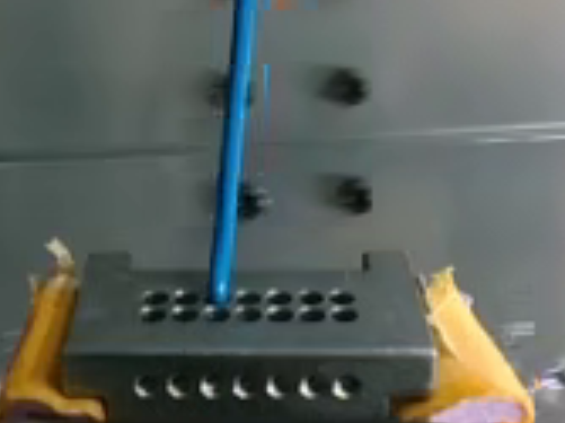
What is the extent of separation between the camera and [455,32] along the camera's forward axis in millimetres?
264

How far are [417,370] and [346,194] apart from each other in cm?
16.7

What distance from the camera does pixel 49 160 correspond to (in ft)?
0.91

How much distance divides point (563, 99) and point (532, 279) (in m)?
0.05

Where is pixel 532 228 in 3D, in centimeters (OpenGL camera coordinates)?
(6.7, -0.4, -27.8)

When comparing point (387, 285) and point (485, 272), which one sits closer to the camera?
point (387, 285)

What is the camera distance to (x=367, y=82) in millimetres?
269

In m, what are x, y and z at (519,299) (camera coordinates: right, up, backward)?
(0.064, -0.024, -0.283)

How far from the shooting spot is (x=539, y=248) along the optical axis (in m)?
0.28

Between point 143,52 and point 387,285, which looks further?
point 143,52

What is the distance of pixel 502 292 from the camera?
0.28m

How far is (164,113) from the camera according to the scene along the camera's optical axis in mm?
273

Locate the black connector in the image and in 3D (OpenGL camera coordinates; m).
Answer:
(252, 333), at (-0.003, -0.013, -0.113)

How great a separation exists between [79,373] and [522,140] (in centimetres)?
18.5

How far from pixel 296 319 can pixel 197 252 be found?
170 mm

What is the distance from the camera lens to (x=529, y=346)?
0.941 feet

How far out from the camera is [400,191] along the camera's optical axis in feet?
0.91
